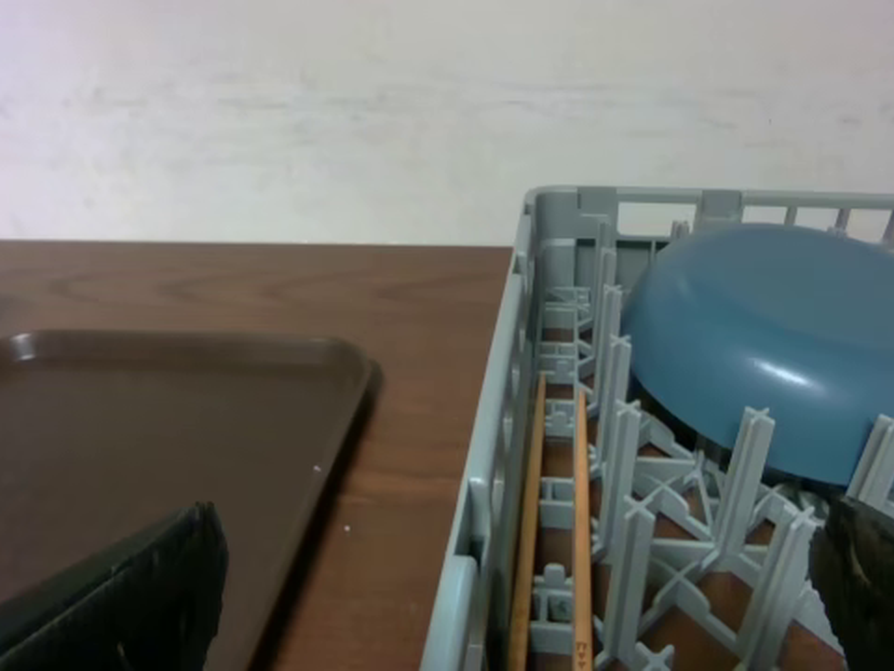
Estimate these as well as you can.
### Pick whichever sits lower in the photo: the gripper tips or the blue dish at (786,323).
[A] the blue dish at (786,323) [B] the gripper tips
[B]

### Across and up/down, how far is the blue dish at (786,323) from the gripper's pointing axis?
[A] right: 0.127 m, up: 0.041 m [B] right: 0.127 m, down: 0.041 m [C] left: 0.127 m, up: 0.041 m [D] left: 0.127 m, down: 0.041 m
[B]

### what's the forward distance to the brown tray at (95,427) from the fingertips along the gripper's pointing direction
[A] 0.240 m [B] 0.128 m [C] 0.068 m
[A]

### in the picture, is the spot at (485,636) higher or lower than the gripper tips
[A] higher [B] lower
[B]

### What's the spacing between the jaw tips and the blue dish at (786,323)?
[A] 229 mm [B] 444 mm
[A]

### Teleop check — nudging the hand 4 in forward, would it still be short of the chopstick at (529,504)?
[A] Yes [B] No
[A]

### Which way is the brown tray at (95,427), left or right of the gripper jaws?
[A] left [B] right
[A]

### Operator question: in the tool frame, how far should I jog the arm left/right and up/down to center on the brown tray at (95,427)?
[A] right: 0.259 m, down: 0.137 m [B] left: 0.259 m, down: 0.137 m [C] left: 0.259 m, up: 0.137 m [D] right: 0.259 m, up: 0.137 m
[B]

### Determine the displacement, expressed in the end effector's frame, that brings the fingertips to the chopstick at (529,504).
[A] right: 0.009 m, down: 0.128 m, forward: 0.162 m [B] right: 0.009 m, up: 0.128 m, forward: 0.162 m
[A]

